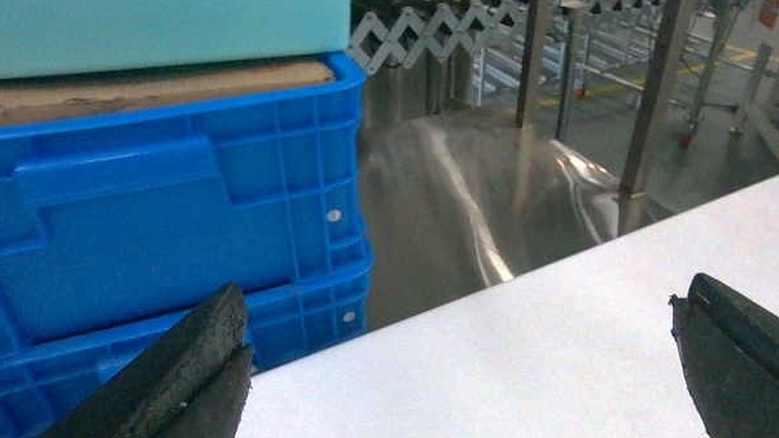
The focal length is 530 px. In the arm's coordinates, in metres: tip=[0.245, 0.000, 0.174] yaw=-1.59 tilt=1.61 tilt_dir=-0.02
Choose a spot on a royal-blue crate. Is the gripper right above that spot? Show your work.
Royal-blue crate: at (130, 211)
Going straight down, the gripper lands: below the picture
Gap right in the picture ≈ -0.194 m
Gap up in the picture ≈ 0.209 m
Picture right, in the arm's axes = (cos(yaw), sin(yaw)) = (cos(-1.59), sin(-1.59)) = (-0.019, -1.000)
Picture up, in the arm's axes = (-sin(yaw), cos(yaw)) = (1.000, -0.019)
Move = gap right · picture right + gap up · picture up = -0.194 · (-0.019, -1.000) + 0.209 · (1.000, -0.019) = (0.213, 0.190) m
Goal = tip + move = (0.245, 0.000) + (0.213, 0.190) = (0.458, 0.190) m
Length of the move = √(0.213² + 0.190²) = 0.285 m
Lined up (within 0.02 m)? 0.285 ≥ 0.02, so no
